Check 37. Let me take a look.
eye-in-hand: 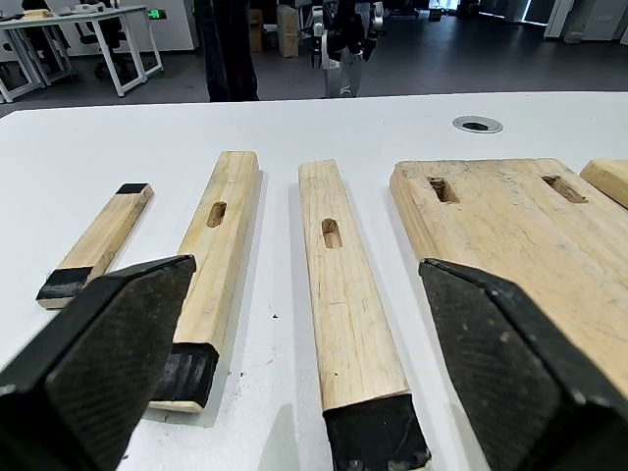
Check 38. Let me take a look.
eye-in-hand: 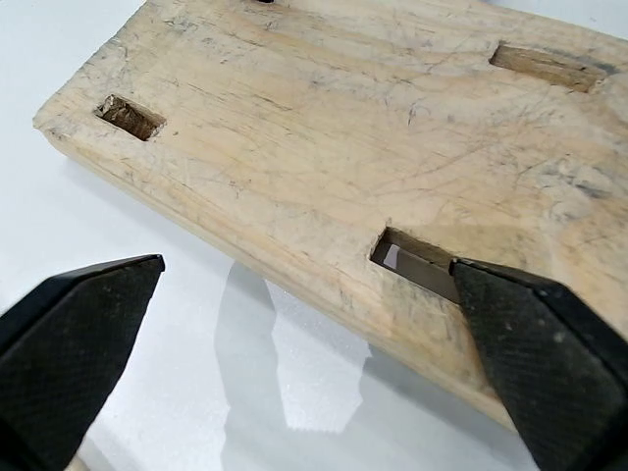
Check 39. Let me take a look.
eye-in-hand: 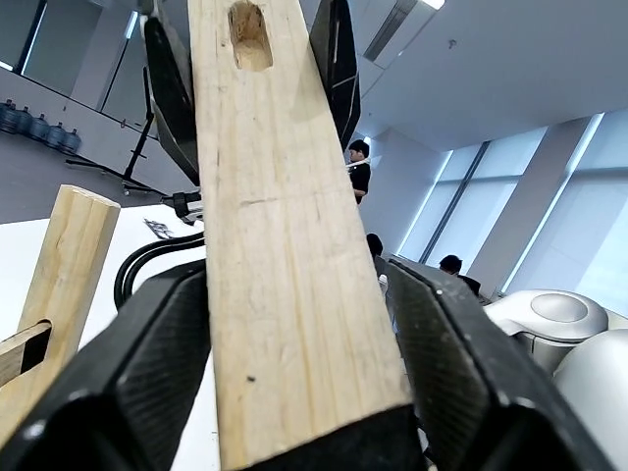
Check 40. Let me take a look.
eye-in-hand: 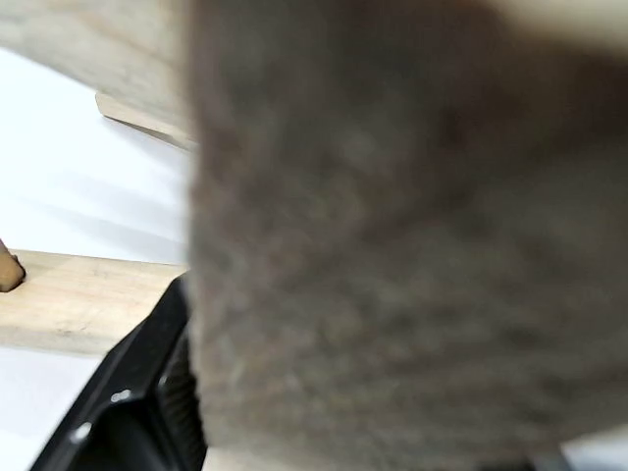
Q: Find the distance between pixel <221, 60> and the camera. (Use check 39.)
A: 0.106 m
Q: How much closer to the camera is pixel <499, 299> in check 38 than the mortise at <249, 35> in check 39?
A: 0.040 m
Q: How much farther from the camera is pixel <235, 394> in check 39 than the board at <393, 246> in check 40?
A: 0.030 m
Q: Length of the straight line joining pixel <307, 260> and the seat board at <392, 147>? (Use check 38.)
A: 0.053 m
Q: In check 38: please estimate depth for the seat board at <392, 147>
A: 0.108 m
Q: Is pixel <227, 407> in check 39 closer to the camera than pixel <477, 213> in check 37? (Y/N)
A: Y
